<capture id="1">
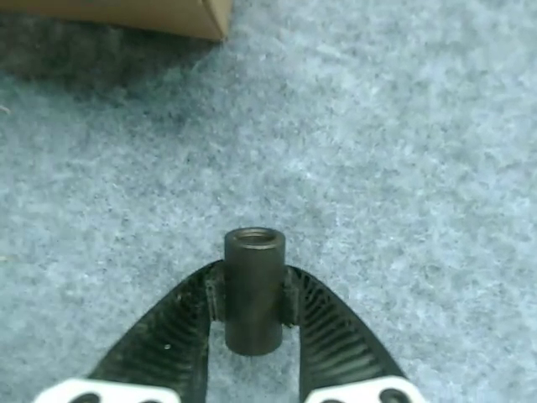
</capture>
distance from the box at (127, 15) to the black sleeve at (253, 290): 4 inches.
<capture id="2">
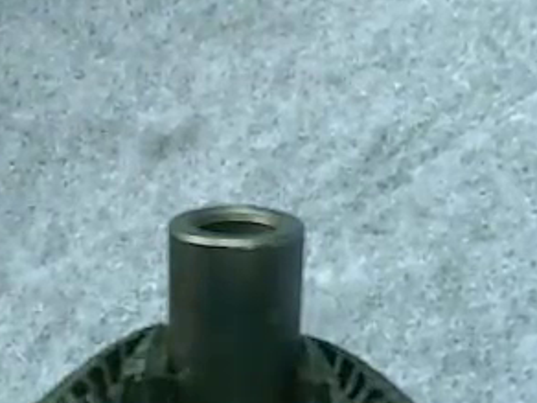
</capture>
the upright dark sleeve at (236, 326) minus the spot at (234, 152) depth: -4 inches.
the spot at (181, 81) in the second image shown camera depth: 8 inches.
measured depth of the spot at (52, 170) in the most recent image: 8 inches.
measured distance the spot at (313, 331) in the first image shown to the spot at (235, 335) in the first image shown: 1 inch.
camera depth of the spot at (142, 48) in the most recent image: 8 inches.
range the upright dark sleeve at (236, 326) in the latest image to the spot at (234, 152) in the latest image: 4 inches.
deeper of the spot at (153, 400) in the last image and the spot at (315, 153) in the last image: The spot at (315, 153) in the last image.
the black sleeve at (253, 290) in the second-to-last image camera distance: 4 inches.
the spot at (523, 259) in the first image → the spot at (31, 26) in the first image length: 8 inches.
